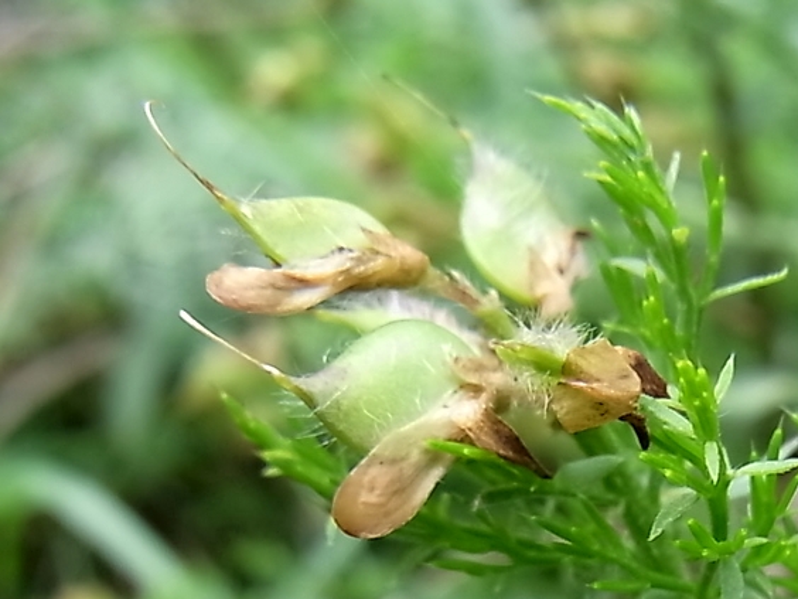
What's the distance between the genista plant at <661, 574> and the seed pod cluster at <435, 334>? Roughly is fine.
2 centimeters
Not the length, the width: how wide is the seed pod cluster? Roughly is fine.
2 centimeters
How long is the seed pod cluster in reality? Roughly is fine.
3 centimeters
What's the distance from my viewpoint to the genista plant at <661, 574>? Roughly is fine.
11 centimeters
Determine the length of the papery brown bract at <319, 278>. Roughly is fine.
1 centimeter
